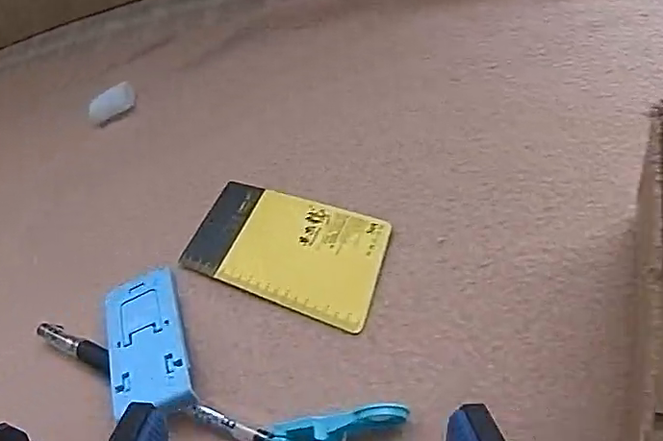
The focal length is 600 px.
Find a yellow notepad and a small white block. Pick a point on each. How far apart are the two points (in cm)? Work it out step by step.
Yellow notepad: pixel (297, 259), depth ~ 25.7 cm
Small white block: pixel (112, 103), depth ~ 35.0 cm
Gap in the image plane ~ 15.4 cm
Depth gap = 35.0 - 25.7 = 9.3 cm
Total distance = sqrt(gap in the image plane**2 + depth gap**2) = sqrt(15.4**2 + 9.3**2) = 18.0 cm
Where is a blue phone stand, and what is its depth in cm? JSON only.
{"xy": [148, 343], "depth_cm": 25.0}
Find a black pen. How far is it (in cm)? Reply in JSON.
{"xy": [81, 351], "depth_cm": 26.9}
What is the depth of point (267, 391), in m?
0.235
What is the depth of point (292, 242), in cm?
26.2
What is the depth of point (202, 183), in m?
0.300
